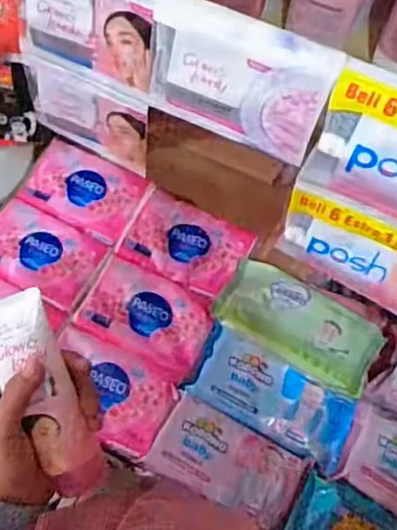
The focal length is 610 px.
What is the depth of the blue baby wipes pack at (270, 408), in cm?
68.9
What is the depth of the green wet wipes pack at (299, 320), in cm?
69.8
